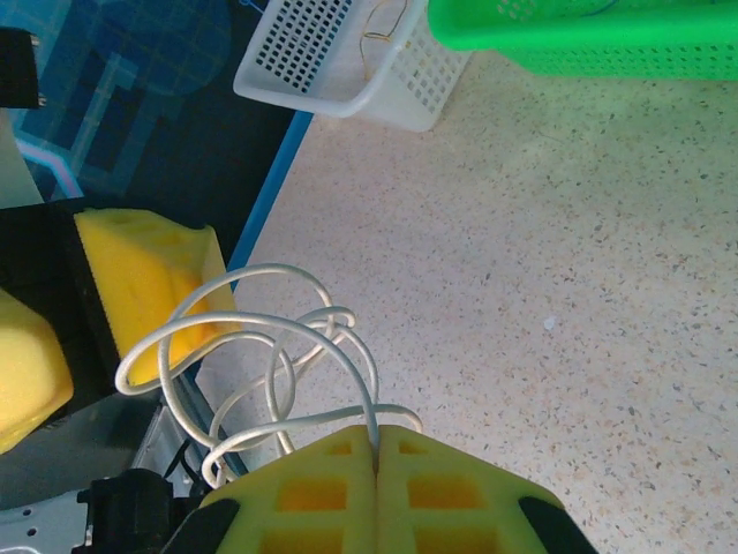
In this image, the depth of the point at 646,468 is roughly 24.0 centimeters.
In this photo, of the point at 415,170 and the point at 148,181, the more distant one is the point at 148,181.
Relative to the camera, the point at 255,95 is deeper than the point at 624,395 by 28.0 centimeters.
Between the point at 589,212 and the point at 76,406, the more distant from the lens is the point at 589,212.
